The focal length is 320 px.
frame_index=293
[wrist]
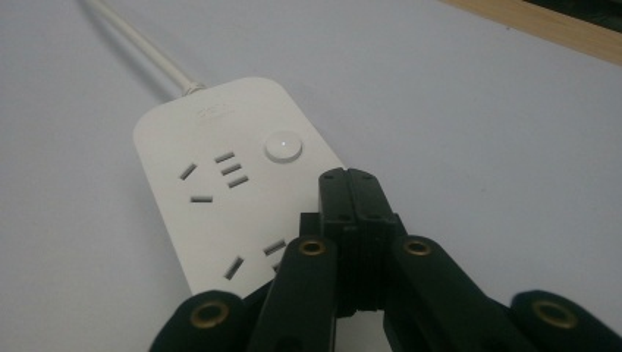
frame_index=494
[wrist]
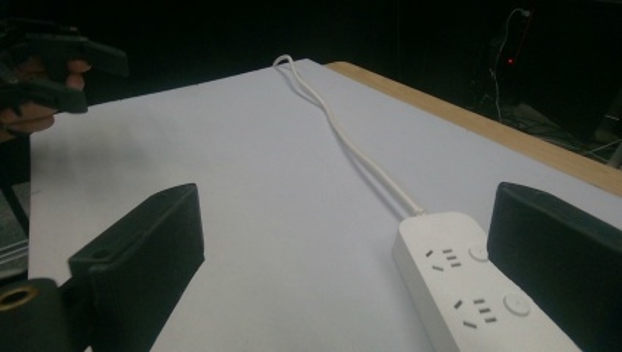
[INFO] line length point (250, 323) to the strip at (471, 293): 15cm
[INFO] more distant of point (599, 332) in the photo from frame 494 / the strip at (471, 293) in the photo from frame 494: the strip at (471, 293) in the photo from frame 494
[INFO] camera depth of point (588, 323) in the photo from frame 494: 7cm
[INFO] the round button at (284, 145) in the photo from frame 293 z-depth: 13cm
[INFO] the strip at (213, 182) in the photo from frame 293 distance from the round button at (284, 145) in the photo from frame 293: 3cm
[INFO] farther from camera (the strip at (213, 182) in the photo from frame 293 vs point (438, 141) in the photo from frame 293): point (438, 141) in the photo from frame 293
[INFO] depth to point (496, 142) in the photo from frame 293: 18cm
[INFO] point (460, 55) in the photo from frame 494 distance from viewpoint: 155cm
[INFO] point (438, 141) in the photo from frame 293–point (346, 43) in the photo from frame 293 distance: 10cm
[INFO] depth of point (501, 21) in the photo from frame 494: 148cm
